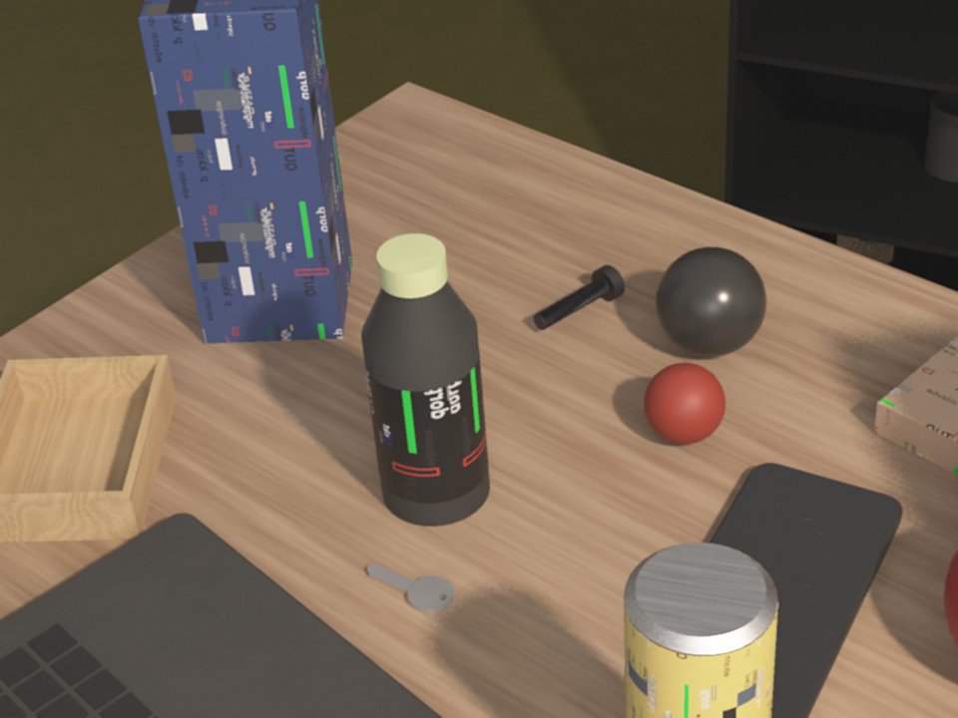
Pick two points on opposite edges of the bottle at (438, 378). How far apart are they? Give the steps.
Physical size ≈ 5.1 cm
Endpoints: (367, 387), (480, 373)
Apparent size = √((480 - 367)² + (387 - 373)²) = 114 px
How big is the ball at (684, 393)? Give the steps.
Physical size ≈ 3.9 cm
Endpoints: (684, 363), (684, 444)
Apparent size = 444 - 363 = 81 px
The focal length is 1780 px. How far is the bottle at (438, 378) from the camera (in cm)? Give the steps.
Depth = focal length · physical size / apparent size = 1780 · 5.1 / 114 = 79.6 cm
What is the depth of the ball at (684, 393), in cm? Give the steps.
Depth = focal length · physical size / apparent size = 1780 · 3.9 / 81 = 85.7 cm
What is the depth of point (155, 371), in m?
0.900
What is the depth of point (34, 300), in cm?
236.2
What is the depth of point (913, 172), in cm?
208.6
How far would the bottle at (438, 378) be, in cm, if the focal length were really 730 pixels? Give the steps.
Depth = focal length · physical size / apparent size = 730 · 5.1 / 114 = 32.7 cm
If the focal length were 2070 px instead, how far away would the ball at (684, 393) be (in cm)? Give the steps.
Depth = focal length · physical size / apparent size = 2070 · 3.9 / 81 = 99.7 cm
